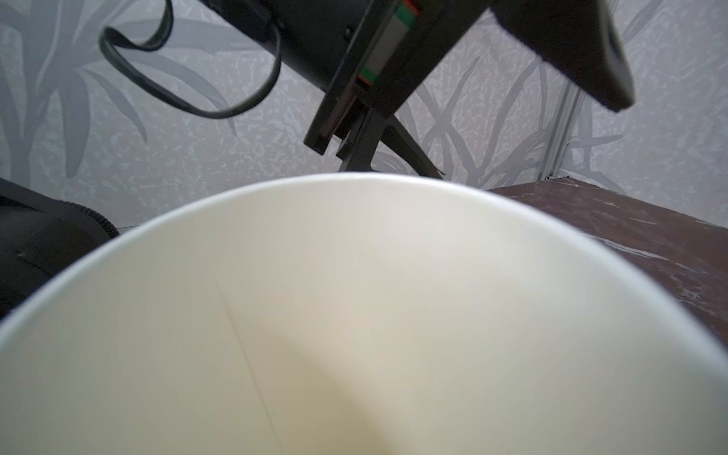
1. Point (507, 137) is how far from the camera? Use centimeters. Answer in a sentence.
The distance from the camera to point (507, 137) is 56.6 centimeters.
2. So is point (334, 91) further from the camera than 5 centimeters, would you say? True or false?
true
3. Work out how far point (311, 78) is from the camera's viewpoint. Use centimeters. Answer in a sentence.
Point (311, 78) is at a depth of 11.5 centimeters.
